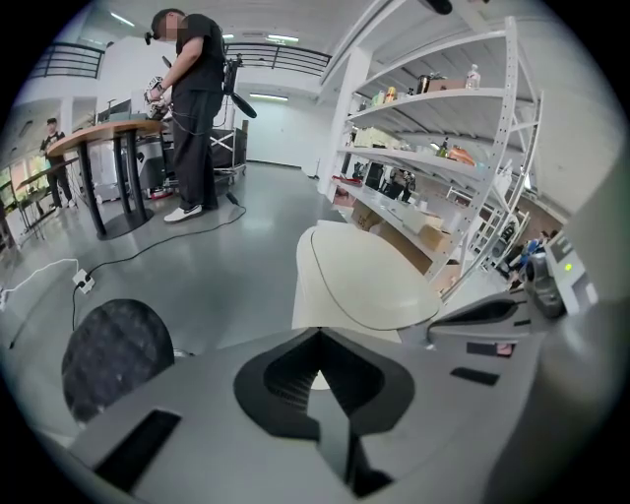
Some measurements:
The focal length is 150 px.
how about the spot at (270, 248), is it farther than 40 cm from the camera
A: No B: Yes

B

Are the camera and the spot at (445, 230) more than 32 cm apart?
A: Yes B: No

A

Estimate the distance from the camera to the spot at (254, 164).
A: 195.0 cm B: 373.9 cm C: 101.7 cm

B

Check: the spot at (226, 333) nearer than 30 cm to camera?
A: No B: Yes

A

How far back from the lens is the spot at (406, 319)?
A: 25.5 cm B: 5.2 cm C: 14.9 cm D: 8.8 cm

C

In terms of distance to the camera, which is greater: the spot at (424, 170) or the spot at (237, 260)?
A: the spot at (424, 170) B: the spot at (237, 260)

A

